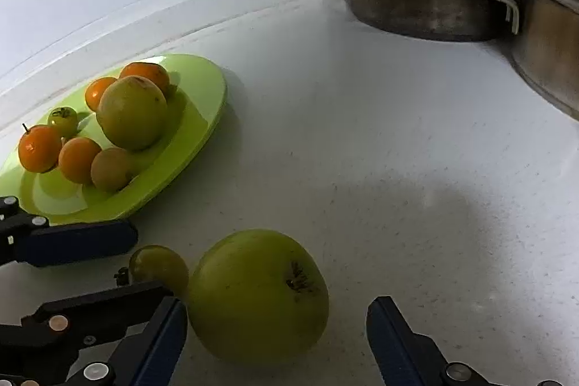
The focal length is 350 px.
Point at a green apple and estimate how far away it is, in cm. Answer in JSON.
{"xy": [257, 304], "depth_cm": 10.1}
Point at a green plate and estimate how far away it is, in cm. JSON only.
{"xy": [197, 101], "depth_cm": 23.2}
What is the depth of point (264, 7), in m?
0.380
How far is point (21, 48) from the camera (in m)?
0.316
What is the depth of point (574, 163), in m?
0.154
